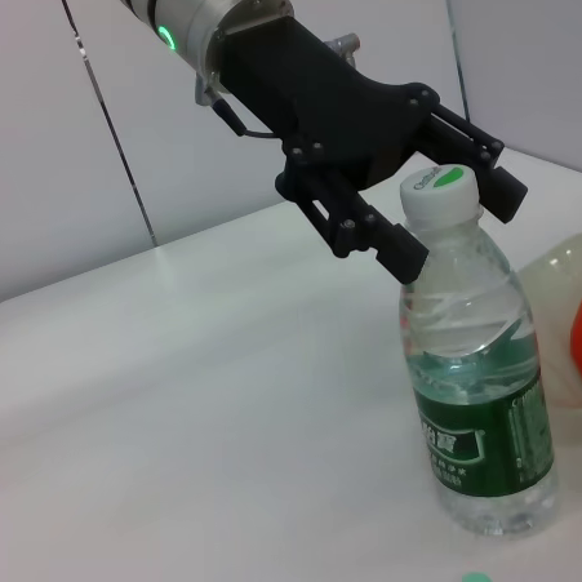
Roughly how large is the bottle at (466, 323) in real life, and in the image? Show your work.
True size: about 18.0 cm
Endpoints: (435, 168), (508, 533)
Size in the image = sqrt((508 - 435)^2 + (533 - 168)^2) = 372 px
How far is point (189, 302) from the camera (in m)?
0.719
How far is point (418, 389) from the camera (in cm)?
36.2
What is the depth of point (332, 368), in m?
0.556
